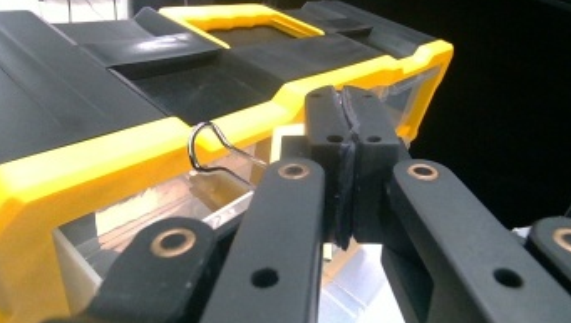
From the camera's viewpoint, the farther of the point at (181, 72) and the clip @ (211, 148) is the point at (181, 72).
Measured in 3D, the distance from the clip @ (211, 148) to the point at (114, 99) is 0.043 m.
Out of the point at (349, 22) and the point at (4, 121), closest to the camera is the point at (4, 121).
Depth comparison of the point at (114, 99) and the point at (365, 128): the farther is the point at (114, 99).
